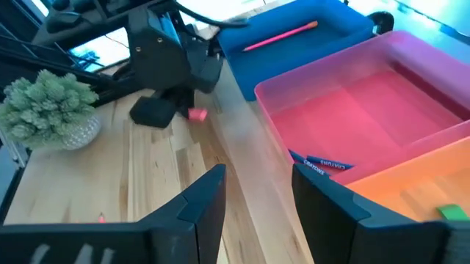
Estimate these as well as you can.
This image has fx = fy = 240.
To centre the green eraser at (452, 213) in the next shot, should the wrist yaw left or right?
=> right
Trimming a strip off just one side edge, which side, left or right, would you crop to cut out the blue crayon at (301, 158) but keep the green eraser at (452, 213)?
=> left
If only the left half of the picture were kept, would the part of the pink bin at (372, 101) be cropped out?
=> yes
